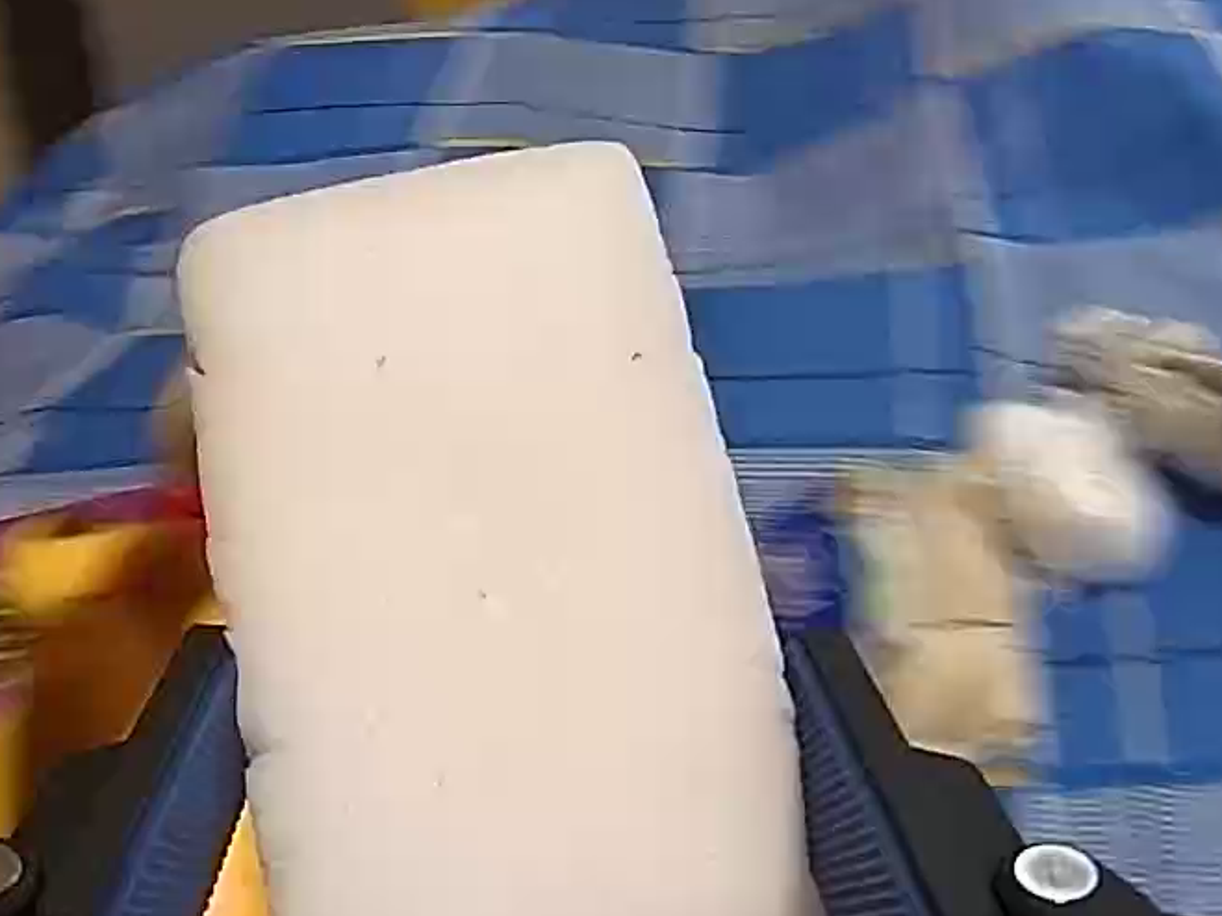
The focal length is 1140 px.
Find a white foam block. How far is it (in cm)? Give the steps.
Position in the image: (481, 549)
Endpoints: (234, 644), (754, 549)
Apparent size = √((754 - 234)² + (644 - 549)²) = 529 px
Physical size ≈ 5.4 cm
Depth = focal length · physical size / apparent size = 1140 · 5.4 / 529 = 11.6 cm
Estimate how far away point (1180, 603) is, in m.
0.32
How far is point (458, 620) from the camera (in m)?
0.11
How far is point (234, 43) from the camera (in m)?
1.11
